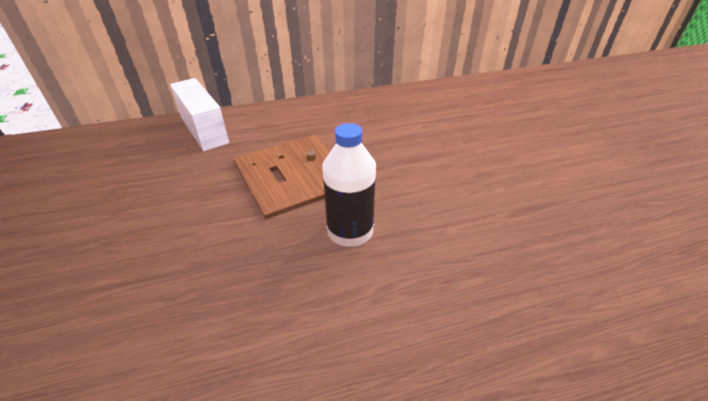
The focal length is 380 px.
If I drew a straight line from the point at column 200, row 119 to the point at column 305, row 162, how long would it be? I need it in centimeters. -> 19.1
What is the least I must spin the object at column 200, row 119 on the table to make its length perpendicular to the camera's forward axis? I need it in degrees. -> 56
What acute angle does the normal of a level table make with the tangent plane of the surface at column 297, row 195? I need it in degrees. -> 90
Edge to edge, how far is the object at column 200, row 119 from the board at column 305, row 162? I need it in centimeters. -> 6.1
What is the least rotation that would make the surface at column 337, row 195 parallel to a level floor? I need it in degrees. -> 90
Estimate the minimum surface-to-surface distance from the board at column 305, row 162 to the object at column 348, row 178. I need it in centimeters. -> 4.4
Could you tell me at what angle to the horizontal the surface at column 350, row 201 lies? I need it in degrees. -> 90
